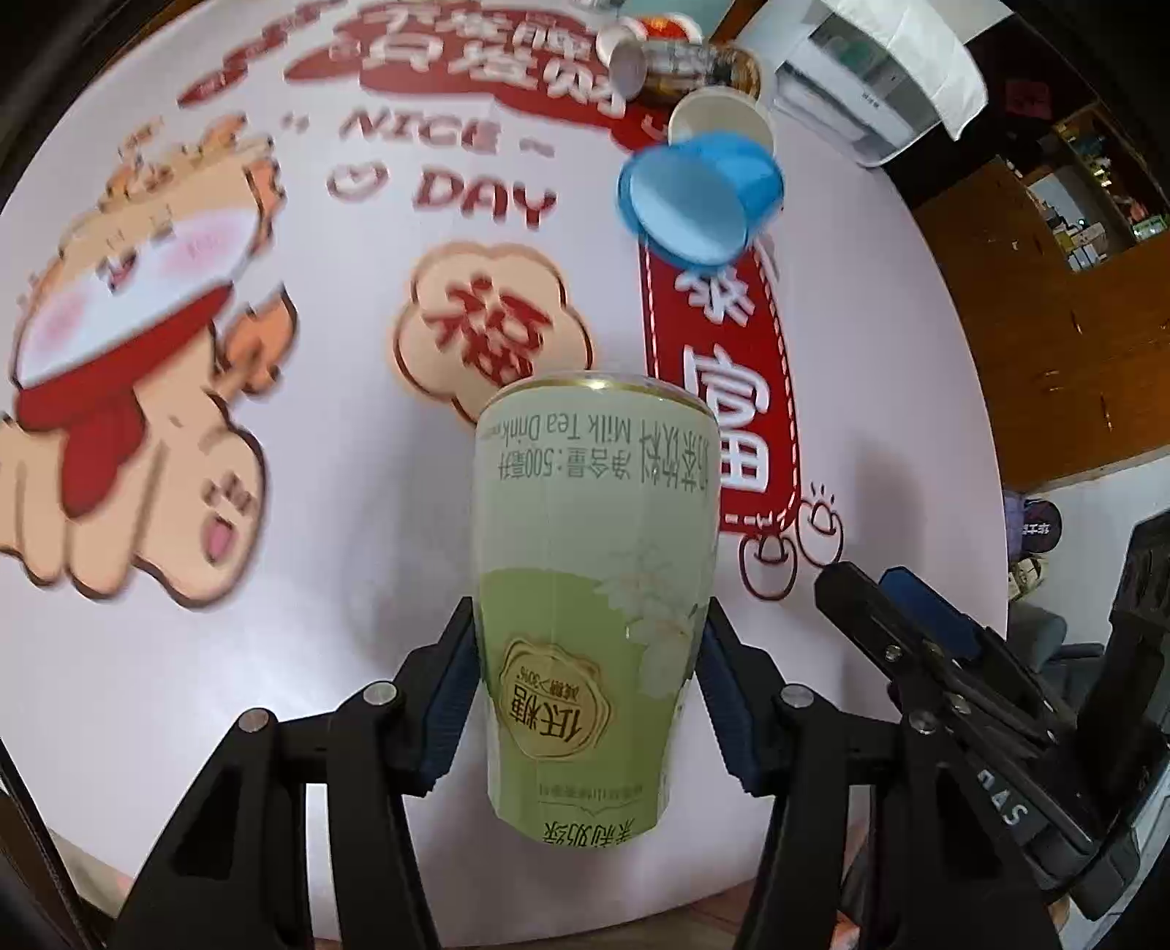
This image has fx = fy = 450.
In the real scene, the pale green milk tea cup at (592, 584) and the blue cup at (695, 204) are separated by 19.6 cm, point to point.
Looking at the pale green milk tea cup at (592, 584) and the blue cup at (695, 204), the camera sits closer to the pale green milk tea cup.
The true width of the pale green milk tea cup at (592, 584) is 4.7 cm.
